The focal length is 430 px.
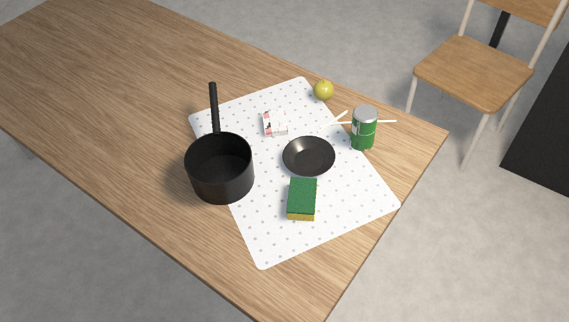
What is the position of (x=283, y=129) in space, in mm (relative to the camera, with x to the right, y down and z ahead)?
(-3, -88, 1218)

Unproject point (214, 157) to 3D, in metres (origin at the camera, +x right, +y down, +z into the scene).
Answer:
(-0.193, -0.008, 1.190)

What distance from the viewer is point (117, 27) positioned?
1.60m

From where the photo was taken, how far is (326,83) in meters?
1.28

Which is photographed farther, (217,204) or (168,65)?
(168,65)

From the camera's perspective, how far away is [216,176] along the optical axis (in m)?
1.15

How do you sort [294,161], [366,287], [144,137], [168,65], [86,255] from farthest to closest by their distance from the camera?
[86,255]
[366,287]
[168,65]
[144,137]
[294,161]

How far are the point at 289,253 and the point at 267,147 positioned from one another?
328 mm

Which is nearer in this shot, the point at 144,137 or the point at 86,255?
the point at 144,137

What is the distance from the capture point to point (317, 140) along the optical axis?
46.98 inches

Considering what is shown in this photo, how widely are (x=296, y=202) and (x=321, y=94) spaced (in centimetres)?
38.2

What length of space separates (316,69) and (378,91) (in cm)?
43.6

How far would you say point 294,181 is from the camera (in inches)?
42.78

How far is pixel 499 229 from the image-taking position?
205.7 cm

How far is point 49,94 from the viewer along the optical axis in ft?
4.56

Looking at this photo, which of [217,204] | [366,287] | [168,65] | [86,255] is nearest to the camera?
[217,204]

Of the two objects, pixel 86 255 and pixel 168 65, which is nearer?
pixel 168 65

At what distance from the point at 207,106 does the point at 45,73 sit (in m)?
0.60

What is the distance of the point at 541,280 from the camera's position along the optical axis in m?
1.90

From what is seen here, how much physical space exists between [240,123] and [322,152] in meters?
0.26

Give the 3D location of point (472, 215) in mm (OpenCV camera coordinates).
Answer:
(916, 264, 2113)

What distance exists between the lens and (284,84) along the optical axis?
1369 millimetres

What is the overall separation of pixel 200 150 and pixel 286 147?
0.23 meters
